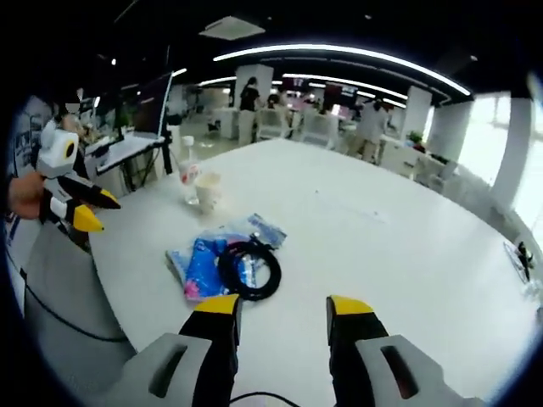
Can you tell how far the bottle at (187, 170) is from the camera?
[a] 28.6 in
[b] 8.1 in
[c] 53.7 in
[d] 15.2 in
[d] 15.2 in
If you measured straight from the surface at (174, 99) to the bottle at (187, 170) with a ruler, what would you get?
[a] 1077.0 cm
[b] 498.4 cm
[b] 498.4 cm
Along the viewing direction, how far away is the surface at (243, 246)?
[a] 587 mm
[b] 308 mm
[b] 308 mm
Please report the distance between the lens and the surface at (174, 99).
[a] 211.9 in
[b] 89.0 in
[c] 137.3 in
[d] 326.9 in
[c] 137.3 in
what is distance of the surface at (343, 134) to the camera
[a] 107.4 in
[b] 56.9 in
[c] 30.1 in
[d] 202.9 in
[a] 107.4 in
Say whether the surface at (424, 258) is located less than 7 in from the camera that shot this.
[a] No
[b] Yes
[a] No
